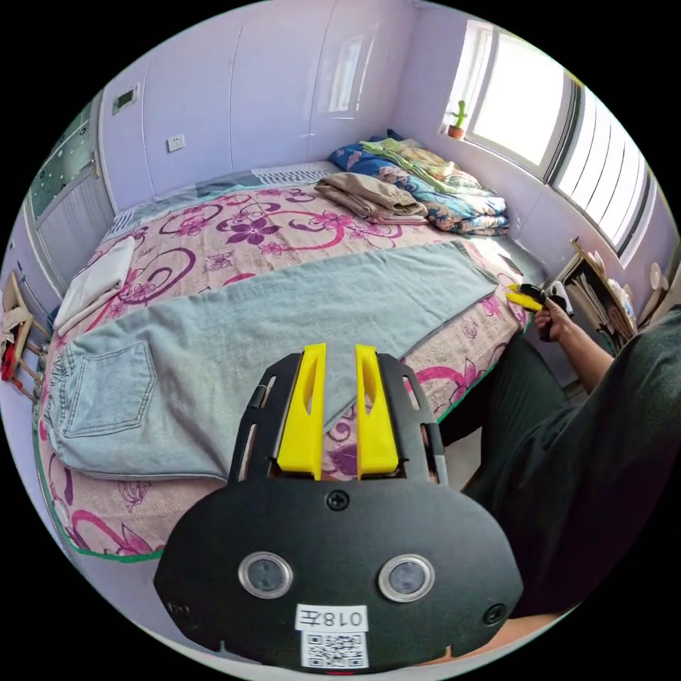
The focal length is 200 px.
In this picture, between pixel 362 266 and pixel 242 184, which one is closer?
pixel 362 266

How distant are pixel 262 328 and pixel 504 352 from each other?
1.939 ft

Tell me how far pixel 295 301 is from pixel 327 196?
0.64 meters

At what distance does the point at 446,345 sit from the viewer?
0.36 meters

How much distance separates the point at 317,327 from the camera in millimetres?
327

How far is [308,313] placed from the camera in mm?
341

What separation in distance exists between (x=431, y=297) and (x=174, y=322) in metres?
0.52

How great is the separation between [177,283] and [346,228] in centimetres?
49.8

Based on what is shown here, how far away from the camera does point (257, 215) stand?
542 millimetres

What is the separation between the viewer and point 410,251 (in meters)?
0.53

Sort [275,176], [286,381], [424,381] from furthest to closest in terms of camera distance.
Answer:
1. [275,176]
2. [424,381]
3. [286,381]

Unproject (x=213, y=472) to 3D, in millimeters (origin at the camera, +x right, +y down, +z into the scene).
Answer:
(-147, 142, 171)

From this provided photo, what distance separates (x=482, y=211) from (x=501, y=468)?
3.424 feet

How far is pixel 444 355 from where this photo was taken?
35.3cm

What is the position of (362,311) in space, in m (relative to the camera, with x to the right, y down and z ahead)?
(0.035, -0.067, 0.369)

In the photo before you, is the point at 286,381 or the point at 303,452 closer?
the point at 303,452

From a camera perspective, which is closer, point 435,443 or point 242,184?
point 435,443

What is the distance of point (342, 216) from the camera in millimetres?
604

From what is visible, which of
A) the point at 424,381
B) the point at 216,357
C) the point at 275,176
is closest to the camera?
the point at 216,357

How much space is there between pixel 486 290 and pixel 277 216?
0.70m

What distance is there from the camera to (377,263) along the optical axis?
46.7 centimetres

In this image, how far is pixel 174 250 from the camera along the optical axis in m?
0.41

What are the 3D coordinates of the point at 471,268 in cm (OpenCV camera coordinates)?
(43.6, -26.5, 56.7)
